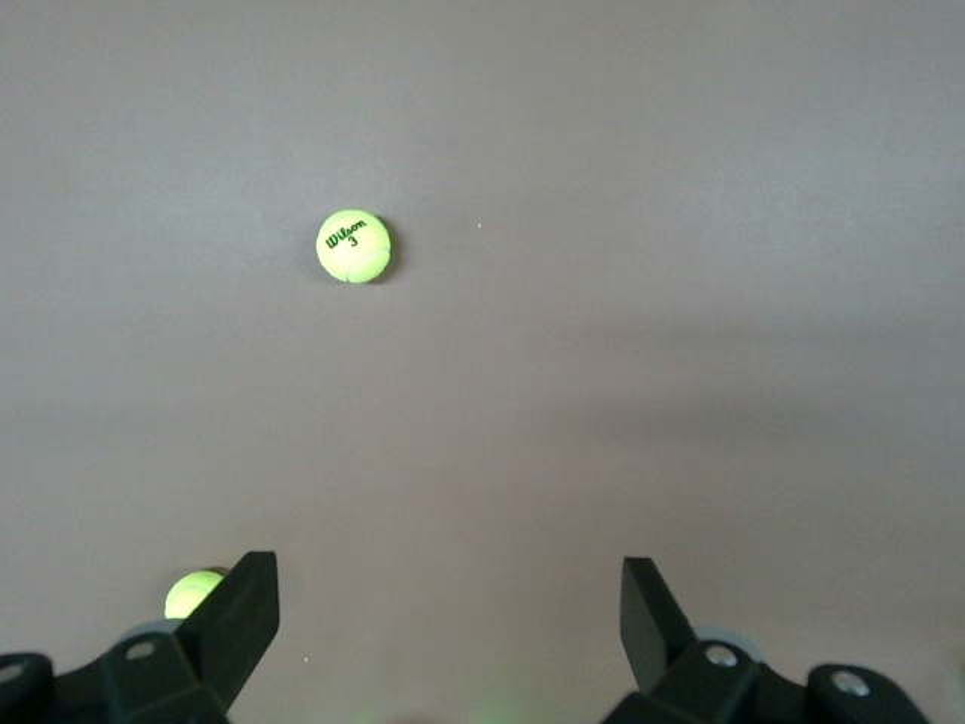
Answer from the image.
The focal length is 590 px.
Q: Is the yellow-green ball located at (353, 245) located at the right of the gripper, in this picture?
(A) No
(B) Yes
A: (A)
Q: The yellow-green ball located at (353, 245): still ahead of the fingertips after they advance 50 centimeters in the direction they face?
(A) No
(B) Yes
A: (A)
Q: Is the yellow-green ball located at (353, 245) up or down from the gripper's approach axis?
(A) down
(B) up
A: (B)
